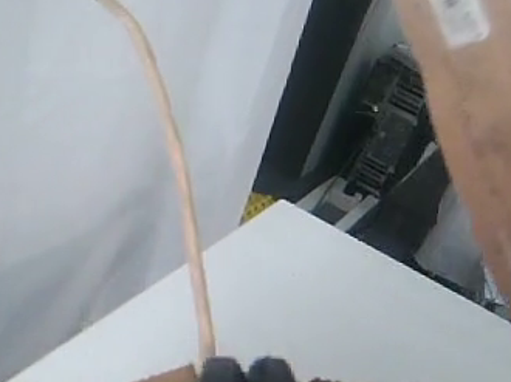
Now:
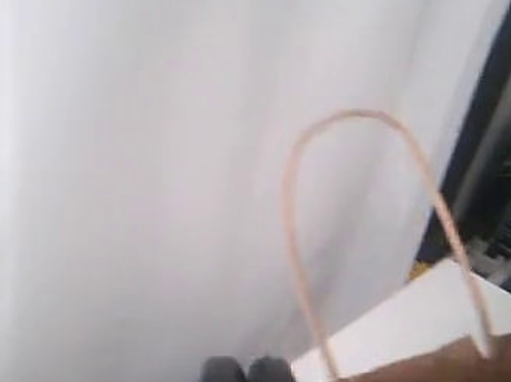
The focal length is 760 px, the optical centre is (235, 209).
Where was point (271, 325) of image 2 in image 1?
[80, 278]
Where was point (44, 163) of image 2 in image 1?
out of view
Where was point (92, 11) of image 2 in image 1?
out of view
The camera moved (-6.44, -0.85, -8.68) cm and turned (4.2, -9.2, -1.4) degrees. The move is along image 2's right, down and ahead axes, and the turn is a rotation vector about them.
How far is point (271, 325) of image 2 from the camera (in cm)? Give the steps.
In image 1: (80, 278)
Lens distortion: small
Without the rotation = (80, 278) rotated by (-4.2, 9.2, 1.4) degrees = (201, 331)
Shift in x = 201 - 271 = -70 px
Pixels from centre = 201 - 235 = -34 px
Depth = (focal length × move right - pixels from centre × move ahead) / shift = (760 × (-6.44) - (-34) × (-8.68)) / (-70) = (-4894.4 - 295.12) / (-70) = -5189.52 / (-70) = 74.1 cm
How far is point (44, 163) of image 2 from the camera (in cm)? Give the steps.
In image 1: out of view, so can't triangulate
Estimated depth ≈ 41.9 cm
